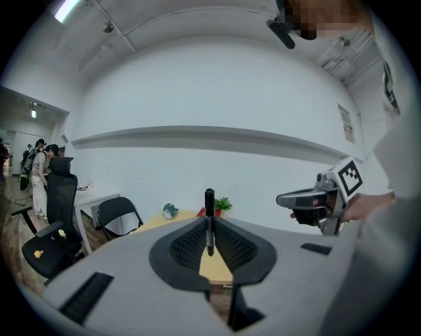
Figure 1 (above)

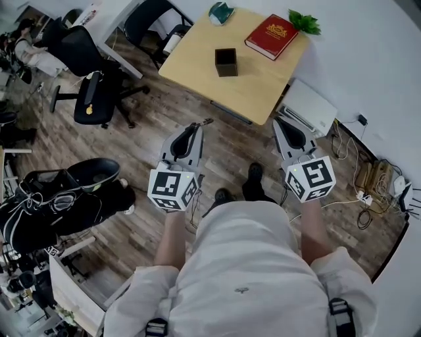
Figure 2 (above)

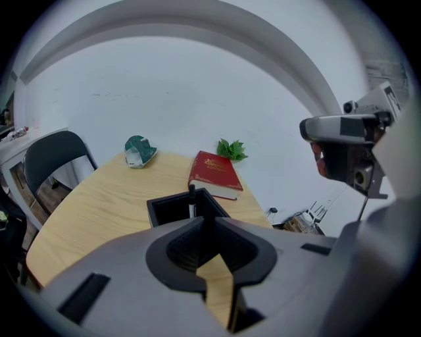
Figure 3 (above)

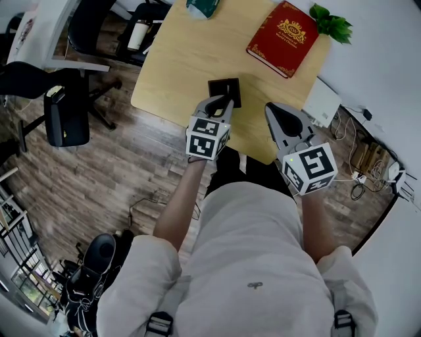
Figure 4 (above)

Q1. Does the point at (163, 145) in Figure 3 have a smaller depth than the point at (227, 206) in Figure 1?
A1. Yes

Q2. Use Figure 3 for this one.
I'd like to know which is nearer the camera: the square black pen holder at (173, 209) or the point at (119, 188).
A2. square black pen holder at (173, 209)

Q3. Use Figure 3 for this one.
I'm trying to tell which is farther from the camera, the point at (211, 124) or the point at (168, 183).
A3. point at (211, 124)

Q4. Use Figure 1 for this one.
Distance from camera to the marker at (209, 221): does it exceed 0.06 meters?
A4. Yes

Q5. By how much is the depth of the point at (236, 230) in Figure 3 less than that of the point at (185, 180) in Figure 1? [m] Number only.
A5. 0.837

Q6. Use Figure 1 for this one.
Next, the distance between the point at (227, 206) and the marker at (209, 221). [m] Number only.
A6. 0.827

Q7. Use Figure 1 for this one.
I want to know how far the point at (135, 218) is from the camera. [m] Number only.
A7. 0.942

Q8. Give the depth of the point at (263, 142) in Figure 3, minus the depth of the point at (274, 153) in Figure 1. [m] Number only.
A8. -0.303

